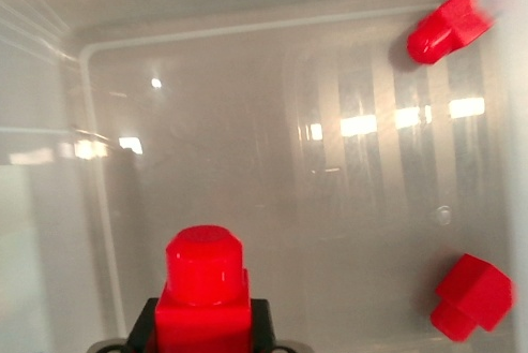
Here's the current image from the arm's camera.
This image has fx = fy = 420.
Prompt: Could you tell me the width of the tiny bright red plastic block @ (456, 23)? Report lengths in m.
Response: 0.030 meters.

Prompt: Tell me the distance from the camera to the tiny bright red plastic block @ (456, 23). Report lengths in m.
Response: 0.266 meters.

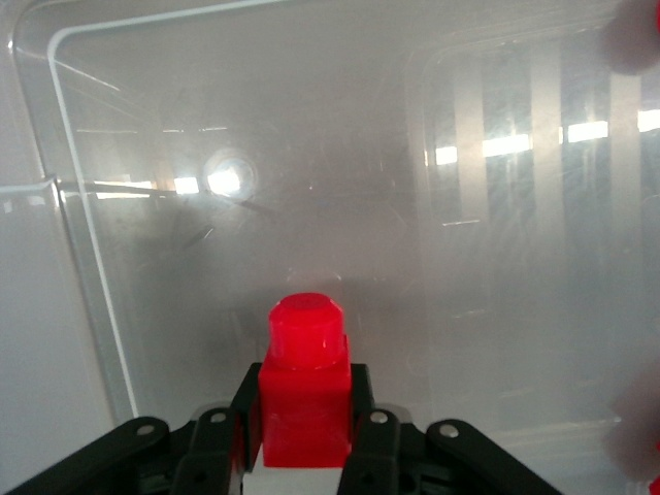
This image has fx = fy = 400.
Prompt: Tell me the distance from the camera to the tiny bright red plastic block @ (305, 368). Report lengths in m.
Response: 0.135 meters.

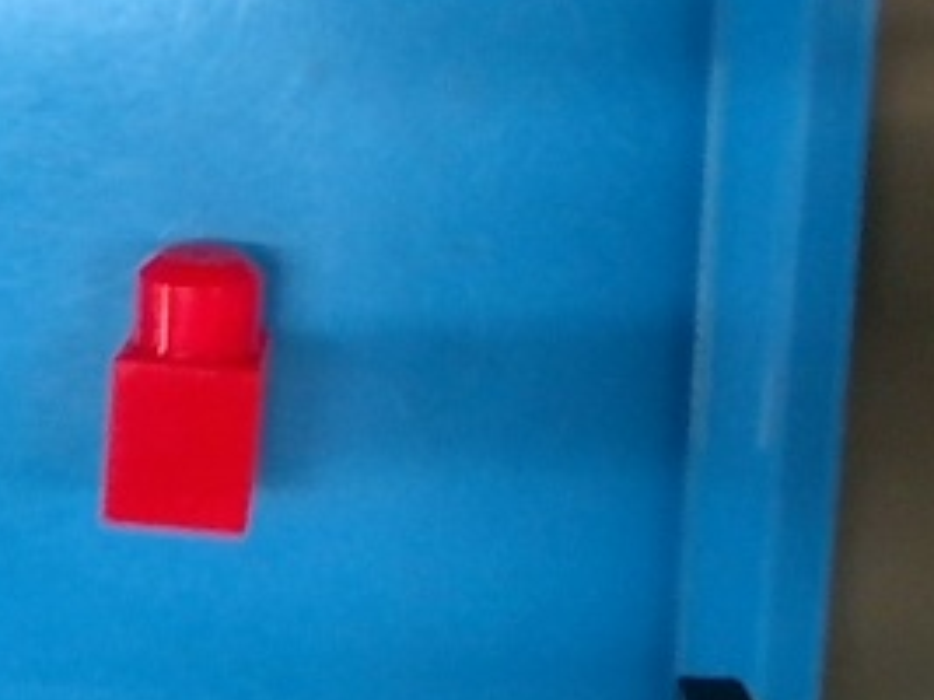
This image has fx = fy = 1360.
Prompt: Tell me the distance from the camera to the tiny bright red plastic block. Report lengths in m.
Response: 0.281 meters.

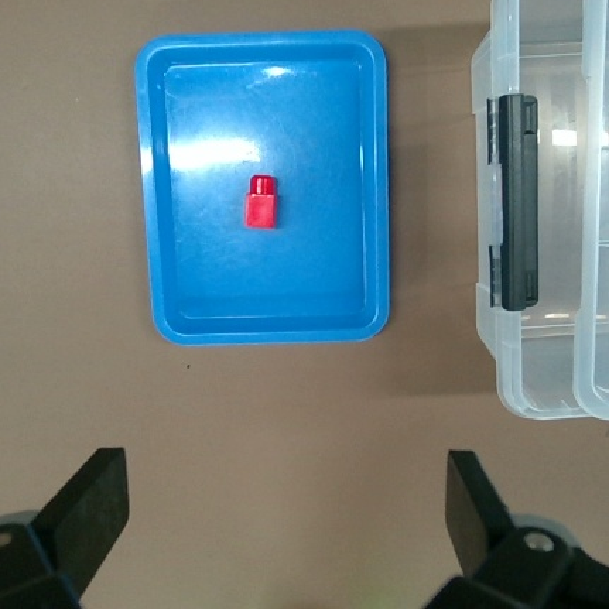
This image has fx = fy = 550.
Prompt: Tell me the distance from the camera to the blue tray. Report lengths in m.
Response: 0.603 meters.

